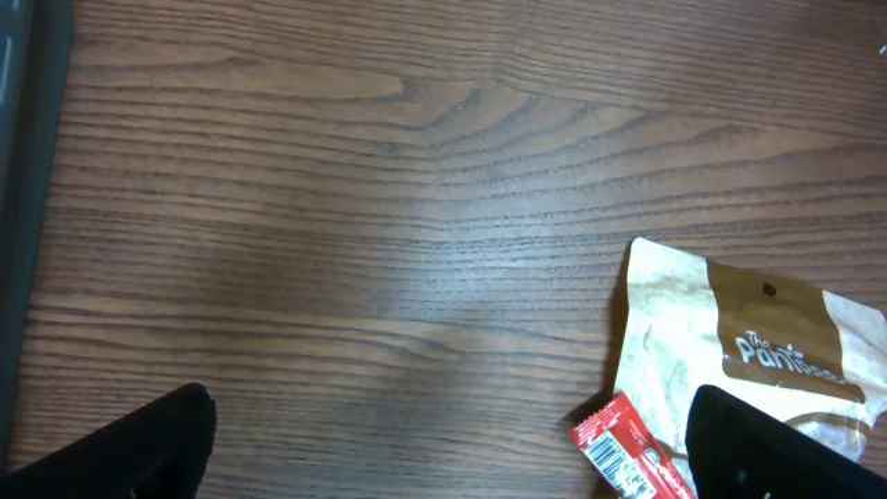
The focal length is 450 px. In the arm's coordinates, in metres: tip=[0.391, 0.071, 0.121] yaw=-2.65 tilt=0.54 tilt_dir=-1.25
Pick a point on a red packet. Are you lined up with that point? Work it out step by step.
Red packet: at (614, 438)
Where the gripper would land: (415, 339)
Offset right in the picture ~ 0.094 m
Offset up in the picture ~ -0.045 m
Picture right, in the arm's axes = (cos(yaw), sin(yaw)) = (cos(-2.65), sin(-2.65)) = (-0.882, -0.472)
Picture up, in the arm's axes = (-sin(yaw), cos(yaw)) = (0.472, -0.882)
Move = offset right * picture right + offset up * picture up = 0.094 * (-0.882, -0.472) + (-0.045) * (0.472, -0.882) = (-0.104, -0.005) m
Target = tip + move = (0.391, 0.071) + (-0.104, -0.005) = (0.287, 0.066) m
Distance to move = sqrt((-0.104)**2 + (-0.005)**2) = 0.104 m
Lined up (within 0.02 m)? 0.104 >= 0.02, so no
